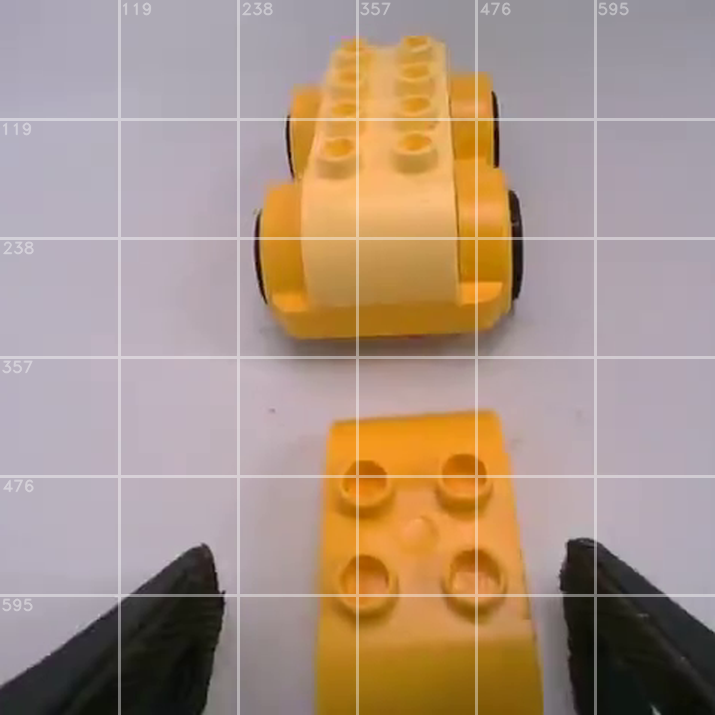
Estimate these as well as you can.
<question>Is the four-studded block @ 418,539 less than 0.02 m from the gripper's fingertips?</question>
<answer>Yes</answer>
